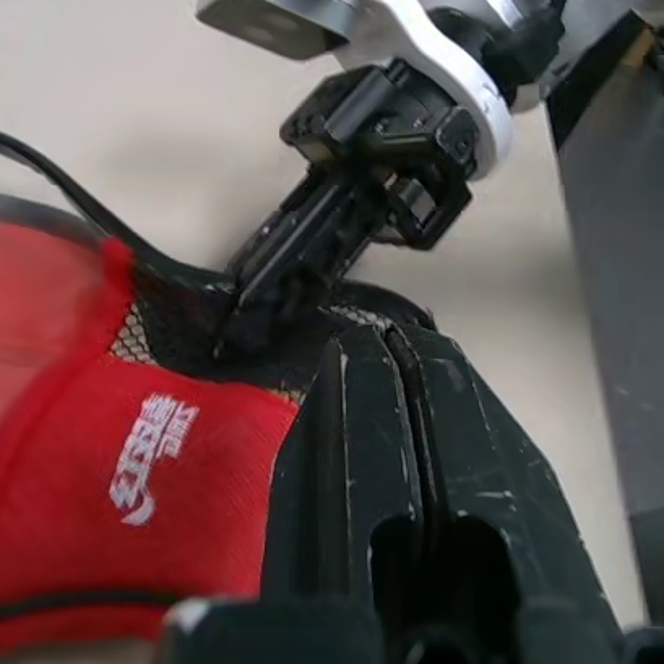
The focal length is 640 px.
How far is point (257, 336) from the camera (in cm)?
20.8
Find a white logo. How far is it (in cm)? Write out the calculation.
Pixel: (163, 422)
Opposite edges: (124, 510), (174, 397)
Size in pixels = sqrt((174 - 124)^2 + (510 - 397)^2) = 124 px
Real size ≈ 3.4 cm
Distance = focal length * real size / size in pixels = 640 * 3.4 / 124 = 17.5 cm
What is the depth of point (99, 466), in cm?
17.6
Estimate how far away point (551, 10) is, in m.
0.21
